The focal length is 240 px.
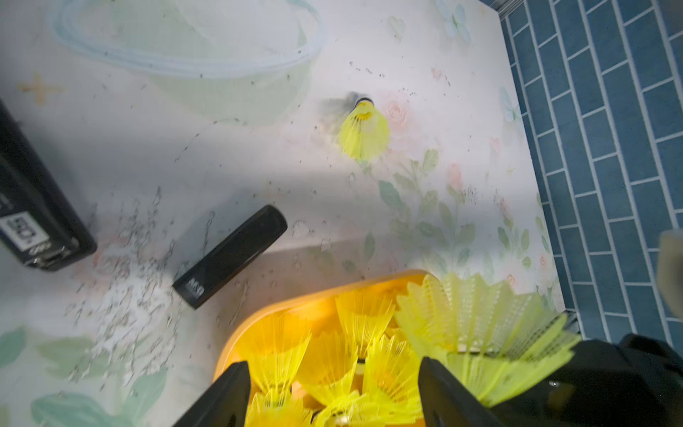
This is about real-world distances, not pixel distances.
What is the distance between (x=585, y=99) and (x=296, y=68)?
0.627 metres

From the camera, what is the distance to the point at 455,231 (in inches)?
15.76

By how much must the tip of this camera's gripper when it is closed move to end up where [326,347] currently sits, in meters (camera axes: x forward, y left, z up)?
(0.158, 0.008, -0.069)

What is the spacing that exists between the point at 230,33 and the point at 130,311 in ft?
0.908

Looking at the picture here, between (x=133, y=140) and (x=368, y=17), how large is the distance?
368 mm

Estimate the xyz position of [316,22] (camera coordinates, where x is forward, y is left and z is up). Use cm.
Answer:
(32.3, 2.4, 26.0)

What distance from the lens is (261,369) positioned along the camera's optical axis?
0.186 m

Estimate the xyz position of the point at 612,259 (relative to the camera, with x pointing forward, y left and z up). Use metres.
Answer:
(0.509, -0.593, -0.062)

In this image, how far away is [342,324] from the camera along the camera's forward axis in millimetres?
245

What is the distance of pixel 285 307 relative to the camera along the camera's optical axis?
0.182 m

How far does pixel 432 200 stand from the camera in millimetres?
383

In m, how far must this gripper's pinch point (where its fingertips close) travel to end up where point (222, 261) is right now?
0.136

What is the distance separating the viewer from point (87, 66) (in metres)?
0.200

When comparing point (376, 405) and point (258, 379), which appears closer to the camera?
point (258, 379)

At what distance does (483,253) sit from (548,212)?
316 millimetres

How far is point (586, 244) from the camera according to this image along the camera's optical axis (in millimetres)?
539

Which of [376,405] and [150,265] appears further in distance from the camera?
[376,405]

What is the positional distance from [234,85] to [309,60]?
0.108 metres

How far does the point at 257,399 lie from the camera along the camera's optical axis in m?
0.197

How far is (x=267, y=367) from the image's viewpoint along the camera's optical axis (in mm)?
185

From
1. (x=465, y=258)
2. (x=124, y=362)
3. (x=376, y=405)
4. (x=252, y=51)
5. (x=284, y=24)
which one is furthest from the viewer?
(x=465, y=258)

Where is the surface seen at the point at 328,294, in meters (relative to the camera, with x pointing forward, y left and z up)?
(0.201, 0.005, -0.052)

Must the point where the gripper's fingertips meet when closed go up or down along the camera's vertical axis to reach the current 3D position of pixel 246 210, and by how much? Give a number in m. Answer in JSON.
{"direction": "up", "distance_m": 0.066}

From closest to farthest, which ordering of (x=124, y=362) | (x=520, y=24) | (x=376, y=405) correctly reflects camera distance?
(x=124, y=362) < (x=376, y=405) < (x=520, y=24)

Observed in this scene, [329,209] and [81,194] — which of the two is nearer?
[81,194]

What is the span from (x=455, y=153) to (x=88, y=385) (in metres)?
0.531

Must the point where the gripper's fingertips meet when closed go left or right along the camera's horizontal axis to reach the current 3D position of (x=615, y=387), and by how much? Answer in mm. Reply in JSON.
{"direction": "right", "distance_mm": 133}
